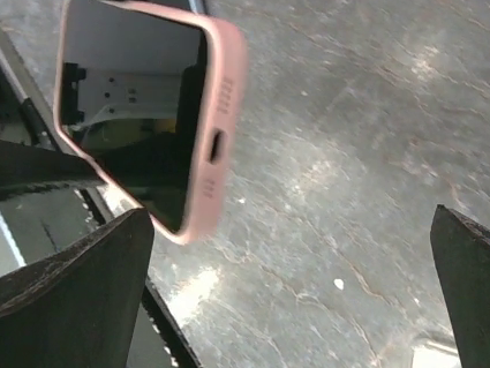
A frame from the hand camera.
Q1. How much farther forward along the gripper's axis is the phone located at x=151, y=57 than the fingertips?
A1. Around 2.3 in.

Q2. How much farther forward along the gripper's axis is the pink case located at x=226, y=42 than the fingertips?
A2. Around 1.6 in.

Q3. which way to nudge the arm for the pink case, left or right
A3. Left.

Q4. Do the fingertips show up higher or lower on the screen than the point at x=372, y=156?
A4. Lower.

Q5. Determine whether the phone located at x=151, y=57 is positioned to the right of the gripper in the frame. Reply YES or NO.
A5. NO.

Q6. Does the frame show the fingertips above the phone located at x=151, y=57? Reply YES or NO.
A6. NO.

